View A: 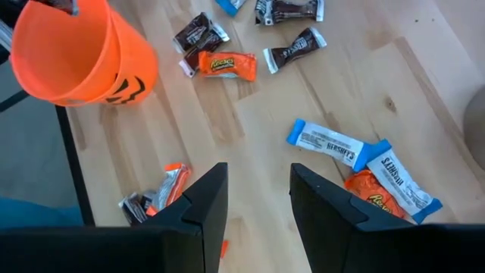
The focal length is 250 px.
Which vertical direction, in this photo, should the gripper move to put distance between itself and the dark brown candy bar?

down

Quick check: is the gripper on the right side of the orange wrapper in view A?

Yep.

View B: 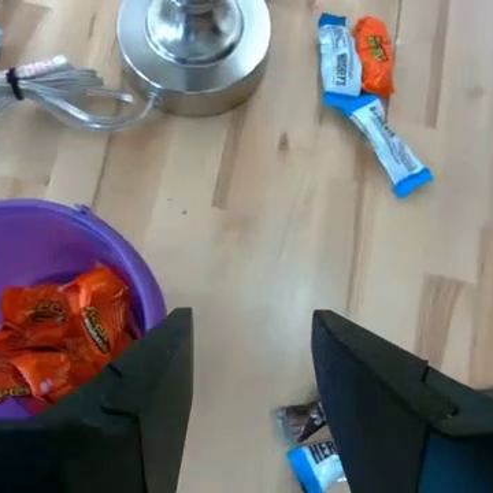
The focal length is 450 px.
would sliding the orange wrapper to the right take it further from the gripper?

Yep.

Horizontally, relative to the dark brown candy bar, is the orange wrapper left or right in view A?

left

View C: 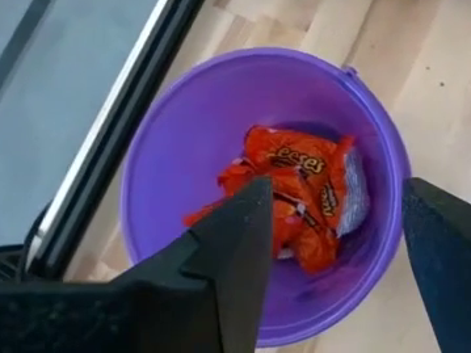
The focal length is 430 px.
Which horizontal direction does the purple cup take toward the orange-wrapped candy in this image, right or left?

right

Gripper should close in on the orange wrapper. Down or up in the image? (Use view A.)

up

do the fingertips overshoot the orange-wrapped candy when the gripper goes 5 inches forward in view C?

Nope.

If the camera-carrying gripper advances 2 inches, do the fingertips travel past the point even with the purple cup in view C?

Nope.

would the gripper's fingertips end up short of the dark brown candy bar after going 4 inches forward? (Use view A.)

Yep.

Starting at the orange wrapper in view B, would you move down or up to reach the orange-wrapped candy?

down

